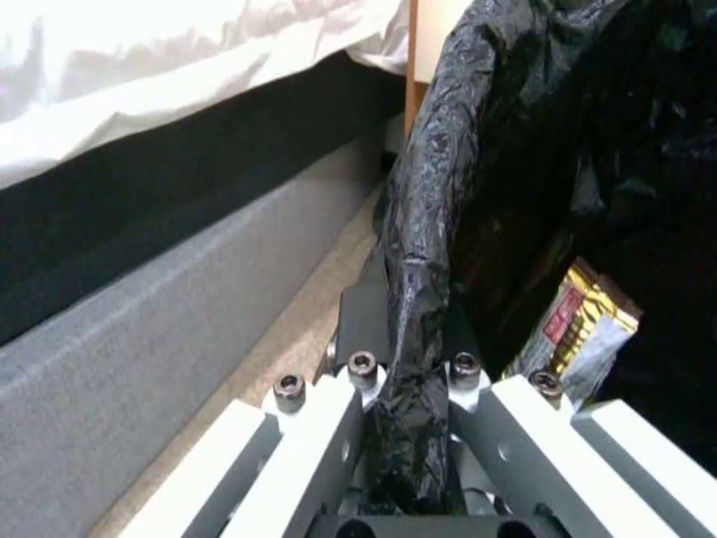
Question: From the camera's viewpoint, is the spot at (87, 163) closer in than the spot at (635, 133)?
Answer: no

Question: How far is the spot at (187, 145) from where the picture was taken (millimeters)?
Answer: 405 millimeters

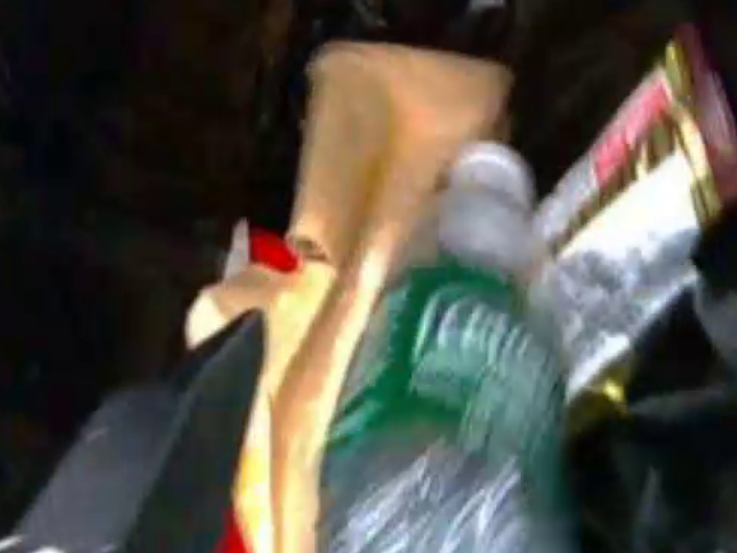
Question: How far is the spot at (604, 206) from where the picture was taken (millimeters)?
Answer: 246 millimeters

